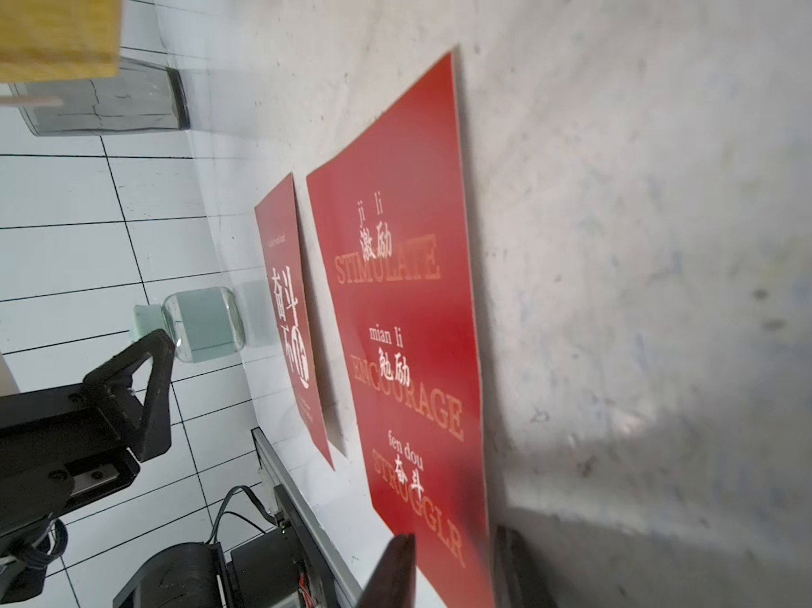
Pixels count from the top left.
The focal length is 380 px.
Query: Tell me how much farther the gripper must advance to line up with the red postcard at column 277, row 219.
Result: Only counting the approach direction, the red postcard at column 277, row 219 is forward of the fingertip plane by 14.8 centimetres.
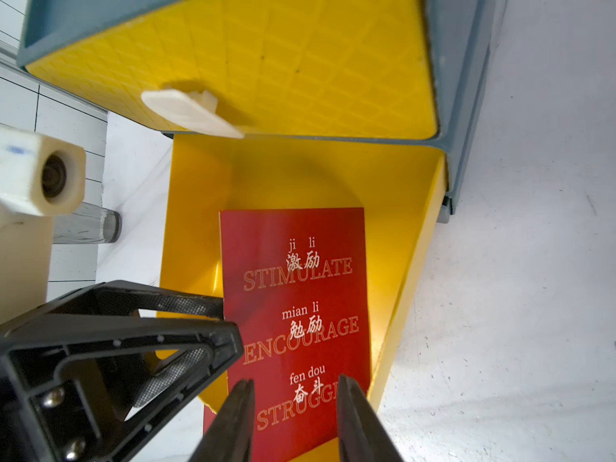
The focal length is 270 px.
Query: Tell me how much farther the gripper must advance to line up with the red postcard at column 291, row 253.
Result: Only counting the approach direction, the red postcard at column 291, row 253 is forward of the fingertip plane by 6.7 centimetres.
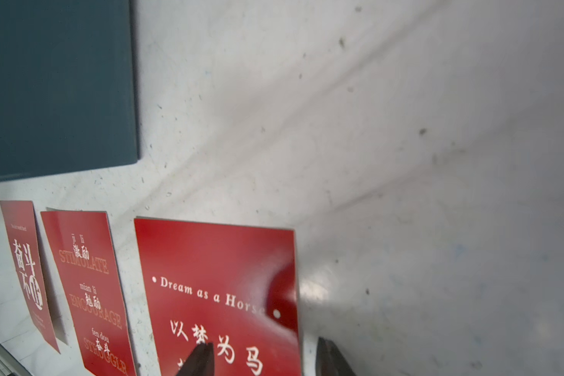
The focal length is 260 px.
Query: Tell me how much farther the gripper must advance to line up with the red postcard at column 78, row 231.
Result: Only counting the approach direction, the red postcard at column 78, row 231 is forward of the fingertip plane by 9.7 centimetres.
